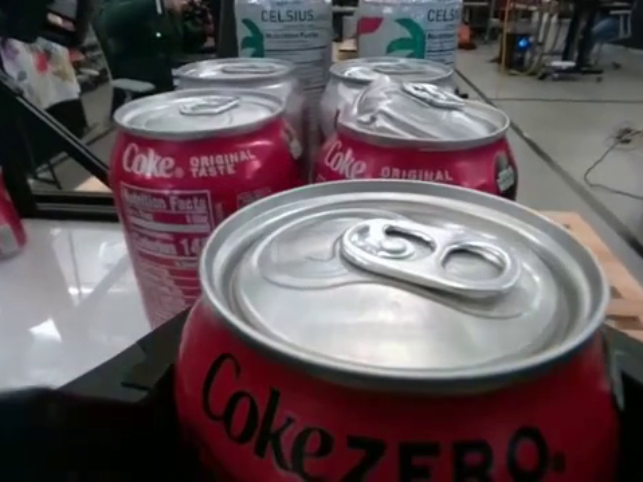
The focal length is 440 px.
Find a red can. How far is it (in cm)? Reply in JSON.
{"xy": [392, 352], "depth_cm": 5.8}
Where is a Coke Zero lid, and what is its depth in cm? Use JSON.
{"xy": [395, 281], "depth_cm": 7.0}
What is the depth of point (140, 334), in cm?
50.3
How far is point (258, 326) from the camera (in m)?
0.062
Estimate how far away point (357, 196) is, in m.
0.094
